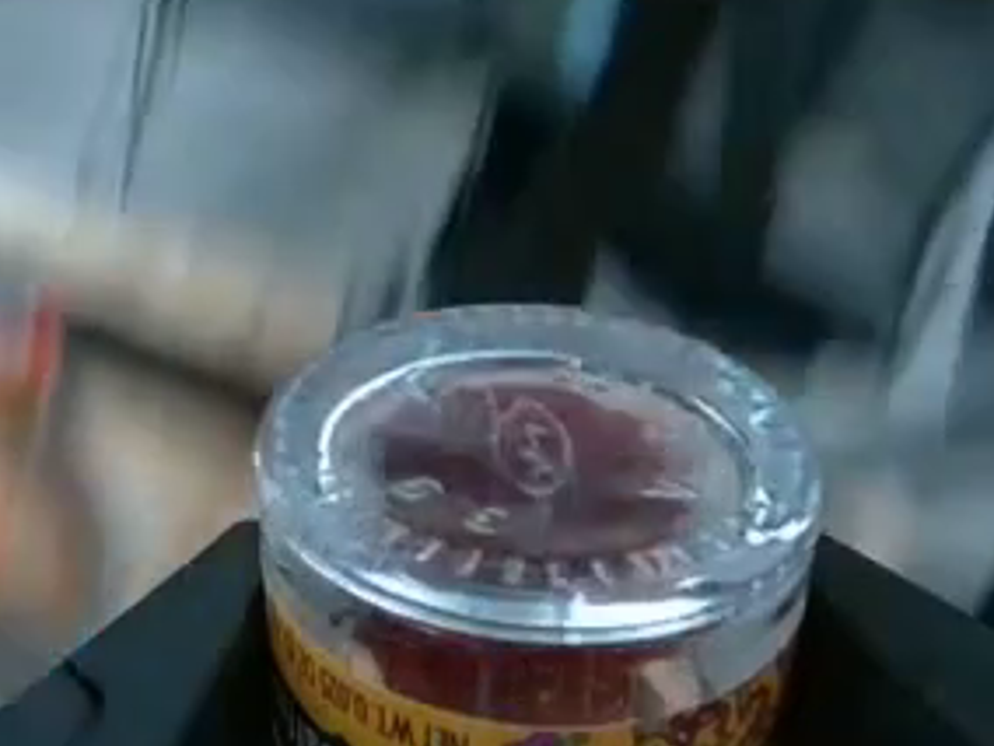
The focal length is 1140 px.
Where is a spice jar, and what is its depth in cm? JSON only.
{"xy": [533, 642], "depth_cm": 7.1}
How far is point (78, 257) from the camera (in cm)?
76.3
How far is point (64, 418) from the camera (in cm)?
54.1
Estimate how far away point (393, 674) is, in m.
0.07
